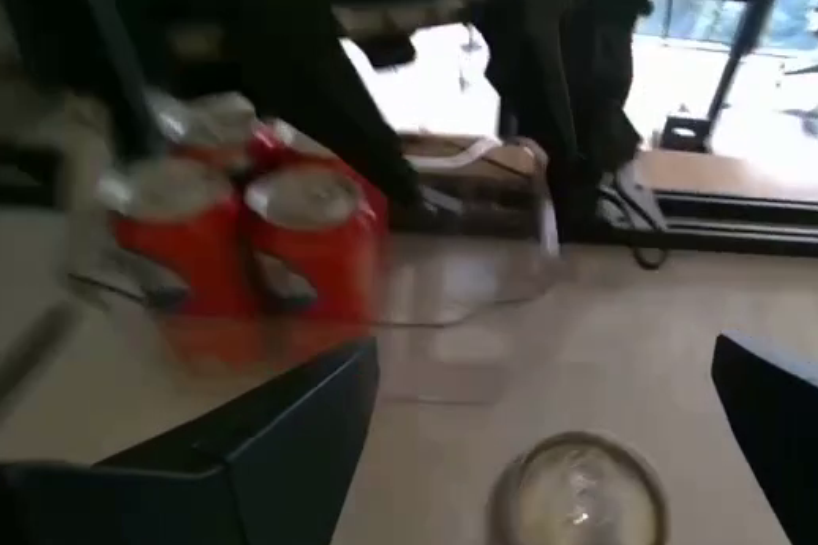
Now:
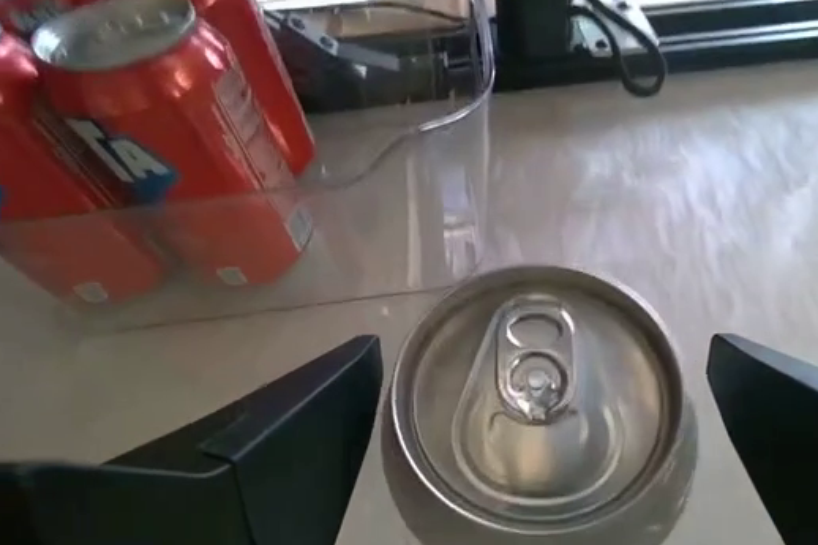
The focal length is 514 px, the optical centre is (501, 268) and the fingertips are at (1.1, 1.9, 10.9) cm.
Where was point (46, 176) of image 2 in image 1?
[223, 283]
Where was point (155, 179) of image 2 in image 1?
[304, 299]
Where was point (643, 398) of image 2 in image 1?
[644, 523]
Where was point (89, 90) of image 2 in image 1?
[282, 238]
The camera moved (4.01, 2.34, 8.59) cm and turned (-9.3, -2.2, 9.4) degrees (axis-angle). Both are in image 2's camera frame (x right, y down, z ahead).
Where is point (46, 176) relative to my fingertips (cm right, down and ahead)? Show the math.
Same point in image 1: (223, 283)
Lens distortion: small
With the camera's turn undone = (223, 283) rotated by (9.3, 2.2, -9.4) degrees = (247, 243)
Parallax in x = 247 − 46 = 201 px
Pixels from centre = 247 − 501 = -254 px
Depth = (focal length × move right − pixels from centre × move ahead) ÷ parallax = (514 × 4.01 − (-254) × 8.59) ÷ 201 = (2061.14 − (-2181.86)) ÷ 201 = 4243 ÷ 201 = 21.1 cm
Right of the camera ≈ -19.0 cm
Down from the camera ≈ -3.8 cm
From the fingertips = (right, down, depth) − fingertips = (-19.0, -3.8, 21.1) − (1.1, 1.9, 10.9) = (-20.1, -5.7, 10.2) cm
Between the fingers? no
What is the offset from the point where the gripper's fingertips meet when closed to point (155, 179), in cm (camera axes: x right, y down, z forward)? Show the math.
Same point in image 1: (304, 299)
Lens distortion: small
With the camera's turn undone = (304, 299) rotated by (9.3, 2.2, -9.4) degrees = (327, 246)
Parallax in x = 327 − 155 = 172 px
Pixels from centre = 327 − 501 = -174 px
Depth = (focal length × move right − pixels from centre × move ahead) ÷ parallax = (514 × 4.01 − (-174) × 8.59) ÷ 172 = (2061.14 − (-1494.66)) ÷ 172 = 3555.8 ÷ 172 = 20.7 cm
Right of the camera = (x − centre x) × depth ÷ focal length = (155 − 501) × 20.7 ÷ 514 = -13.9 cm
Down from the camera = (y − centre y) × depth ÷ focal length = (179 − 268) × 20.7 ÷ 514 = -3.6 cm
From the fingertips = (right, down, depth) − fingertips = (-13.9, -3.6, 20.7) − (1.1, 1.9, 10.9) = (-15.0, -5.5, 9.8) cm
Between the fingers? no
